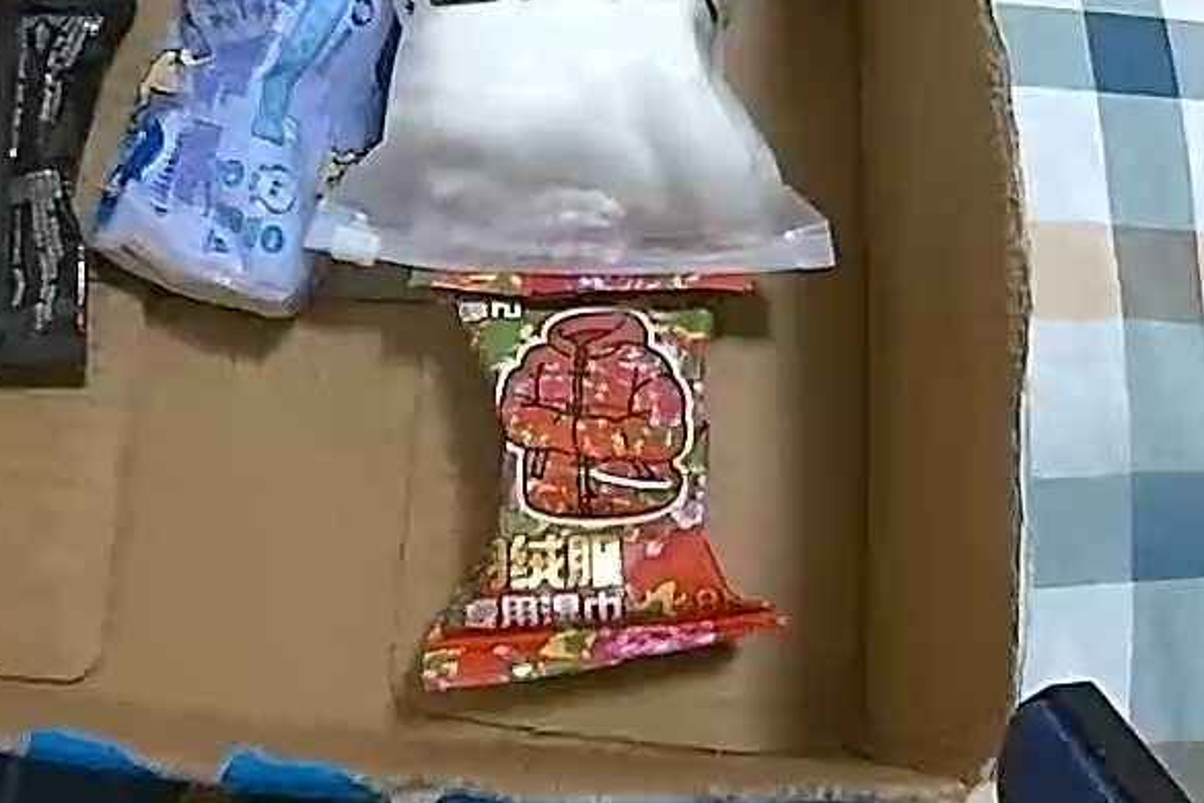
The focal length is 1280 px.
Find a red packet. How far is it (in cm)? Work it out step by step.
Pixel: (606, 497)
Endpoints: (551, 299), (601, 672)
Size in the image = sqrt((601 - 551)**2 + (672 - 299)**2) = 376 px
Physical size ~ 9.3 cm
Depth = focal length * physical size / size in the image = 1280 * 9.3 / 376 = 31.7 cm
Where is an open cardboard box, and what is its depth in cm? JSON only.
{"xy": [955, 208], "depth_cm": 25.7}
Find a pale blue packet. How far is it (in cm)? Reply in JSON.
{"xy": [245, 157], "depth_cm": 33.0}
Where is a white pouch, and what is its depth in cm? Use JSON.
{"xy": [585, 95], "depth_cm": 30.3}
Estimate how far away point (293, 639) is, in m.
0.331
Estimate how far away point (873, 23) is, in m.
0.334
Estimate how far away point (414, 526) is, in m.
0.337
